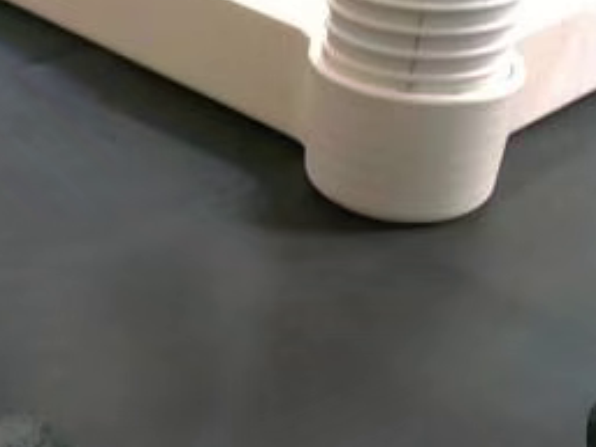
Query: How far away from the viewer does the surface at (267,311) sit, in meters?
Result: Close to 0.215 m.
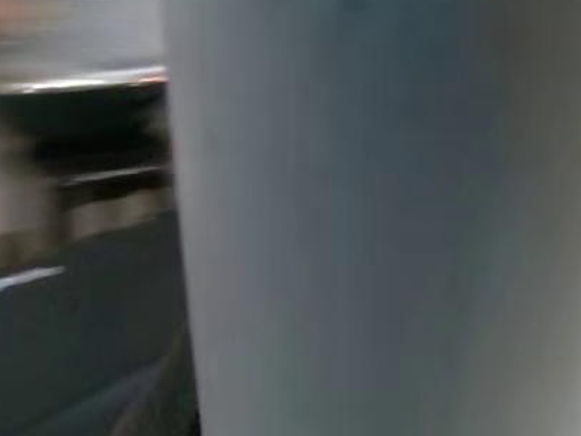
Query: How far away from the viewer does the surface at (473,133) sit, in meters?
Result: Close to 0.046 m.
